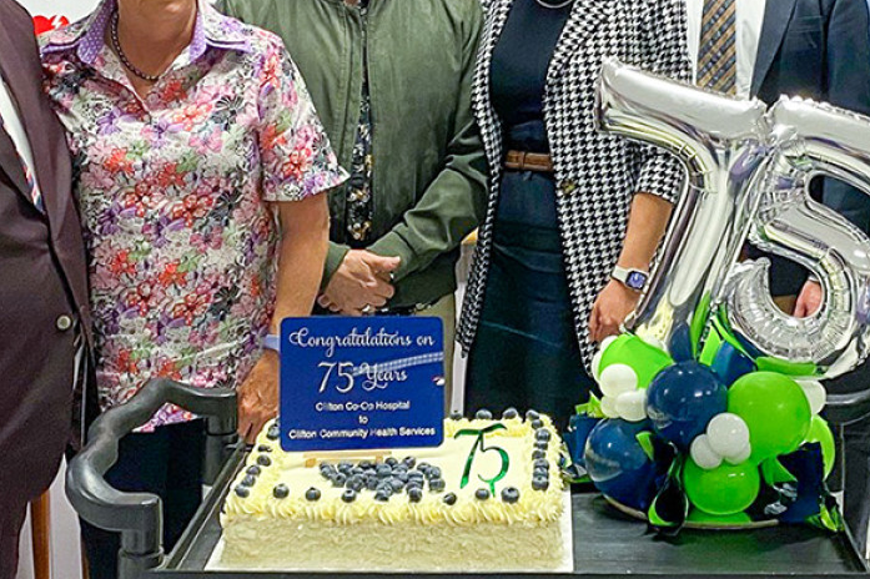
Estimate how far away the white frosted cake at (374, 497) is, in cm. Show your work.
Edges: (226, 493), (569, 493)
True size ≈ 31.2 cm
Size in pixels = 569 − 226 = 343 px
Focal length ≈ 1530 px
Depth = focal length × true size ÷ size in pixels = 1530 × 31.2 ÷ 343 = 139.2 cm
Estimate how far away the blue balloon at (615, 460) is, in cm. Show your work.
Edges: (621, 419), (621, 506)
True size ≈ 8.5 cm
Size in pixels = 506 − 419 = 87 px
Depth = focal length × true size ÷ size in pixels = 1530 × 8.5 ÷ 87 = 149.5 cm
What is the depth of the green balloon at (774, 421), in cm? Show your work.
Edges: (750, 372), (790, 452)
True size ≈ 8.6 cm
Size in pixels = √((790 − 750)² + (452 − 372)²) = 89 px
Depth = focal length × true size ÷ size in pixels = 1530 × 8.6 ÷ 89 = 147.8 cm
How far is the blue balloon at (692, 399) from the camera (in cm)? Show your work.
Edges: (712, 370), (653, 431)
True size ≈ 8.1 cm
Size in pixels = √((712 − 653)² + (431 − 370)²) = 85 px
Depth = focal length × true size ÷ size in pixels = 1530 × 8.1 ÷ 85 = 145.8 cm
